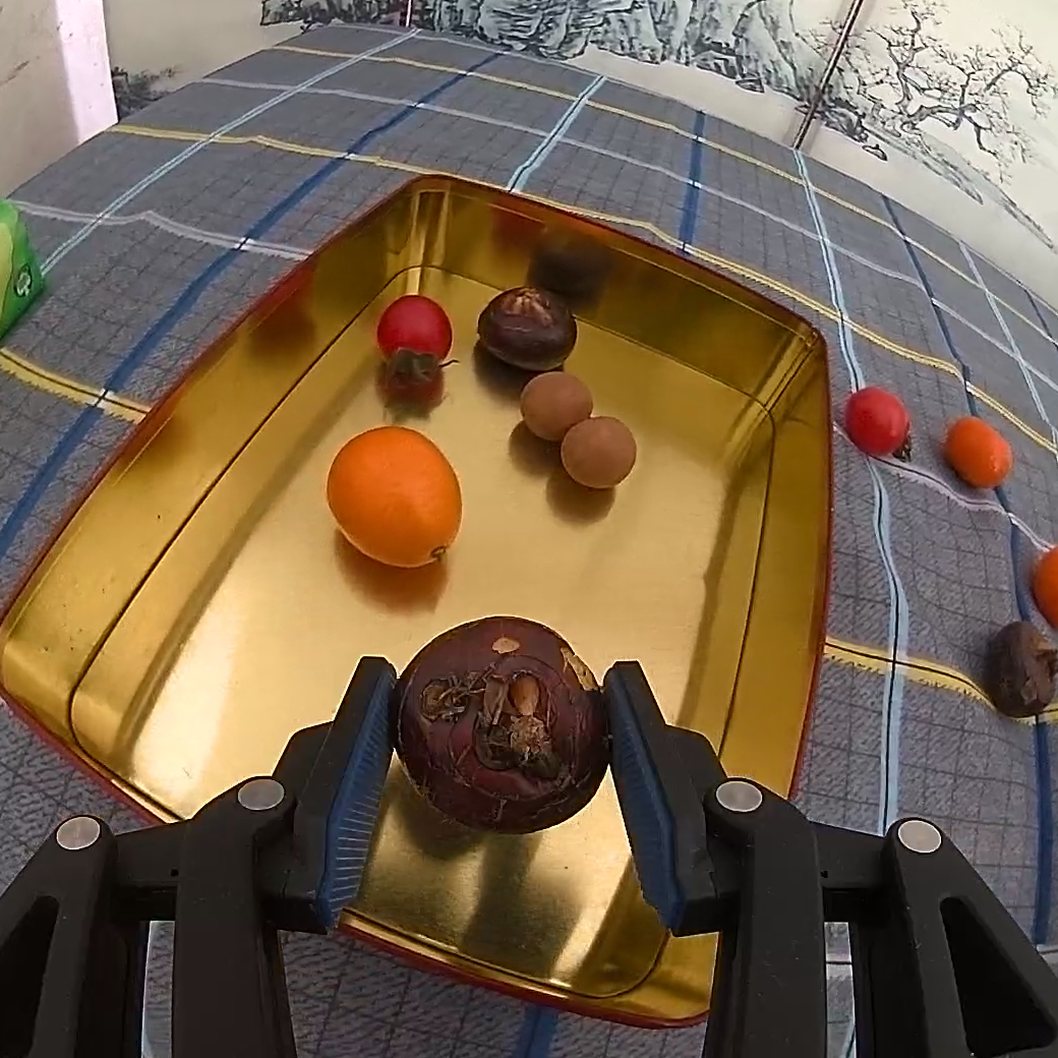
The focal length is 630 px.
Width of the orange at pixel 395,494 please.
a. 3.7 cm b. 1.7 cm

a

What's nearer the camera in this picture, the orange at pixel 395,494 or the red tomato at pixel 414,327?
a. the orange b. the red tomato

a

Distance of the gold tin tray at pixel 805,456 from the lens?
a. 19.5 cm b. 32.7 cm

a

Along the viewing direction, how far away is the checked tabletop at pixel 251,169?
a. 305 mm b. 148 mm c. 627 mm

a

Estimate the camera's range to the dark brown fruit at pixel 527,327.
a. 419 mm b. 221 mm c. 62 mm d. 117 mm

b

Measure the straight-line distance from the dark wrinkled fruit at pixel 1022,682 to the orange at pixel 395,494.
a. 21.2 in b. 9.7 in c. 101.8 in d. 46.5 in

b

